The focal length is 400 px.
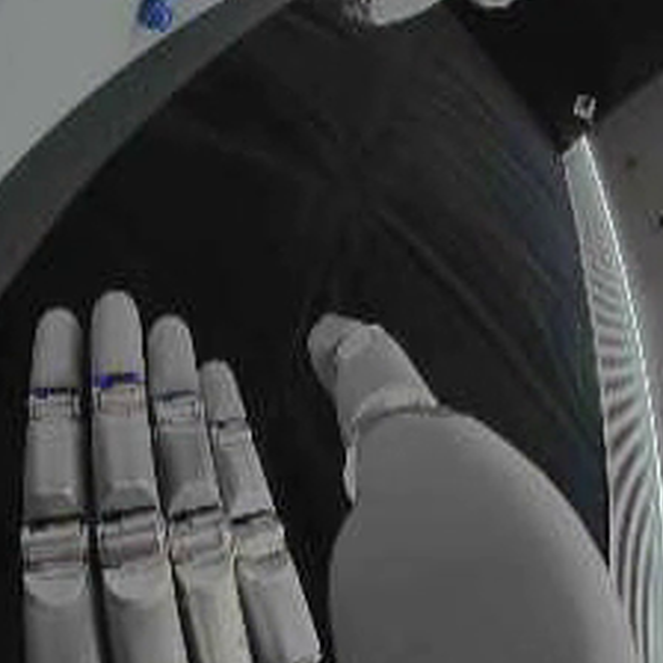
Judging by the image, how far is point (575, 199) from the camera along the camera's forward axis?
2.57 m

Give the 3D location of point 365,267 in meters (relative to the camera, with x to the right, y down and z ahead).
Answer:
(0.087, -0.131, 1.024)

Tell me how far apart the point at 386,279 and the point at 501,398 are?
0.49m

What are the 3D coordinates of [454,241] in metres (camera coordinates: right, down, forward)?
(0.415, -0.256, 1.331)

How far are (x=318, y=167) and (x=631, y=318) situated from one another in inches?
71.29

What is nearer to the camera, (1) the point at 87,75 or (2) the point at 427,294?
(1) the point at 87,75

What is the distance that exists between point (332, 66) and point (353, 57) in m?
0.16

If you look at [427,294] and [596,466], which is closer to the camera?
[427,294]

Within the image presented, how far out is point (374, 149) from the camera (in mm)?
1251

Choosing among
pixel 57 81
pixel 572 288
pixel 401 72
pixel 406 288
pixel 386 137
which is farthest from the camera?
pixel 572 288

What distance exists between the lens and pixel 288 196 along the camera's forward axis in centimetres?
96.3

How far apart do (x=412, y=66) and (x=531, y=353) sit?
1.13 m

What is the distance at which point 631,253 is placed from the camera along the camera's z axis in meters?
1.96

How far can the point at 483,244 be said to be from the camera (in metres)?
1.45

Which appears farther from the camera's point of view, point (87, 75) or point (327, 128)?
point (327, 128)

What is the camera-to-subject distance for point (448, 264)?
4.120 ft

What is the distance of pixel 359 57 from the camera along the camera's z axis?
1.44 m

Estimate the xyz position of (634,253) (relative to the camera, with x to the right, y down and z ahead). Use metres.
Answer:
(1.733, -0.453, 1.938)

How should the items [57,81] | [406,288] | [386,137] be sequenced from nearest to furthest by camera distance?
[57,81]
[406,288]
[386,137]

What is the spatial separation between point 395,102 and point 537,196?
42.48 inches

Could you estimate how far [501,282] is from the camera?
1.44 m

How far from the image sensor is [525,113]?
102.67 inches

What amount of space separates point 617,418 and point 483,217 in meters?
1.02
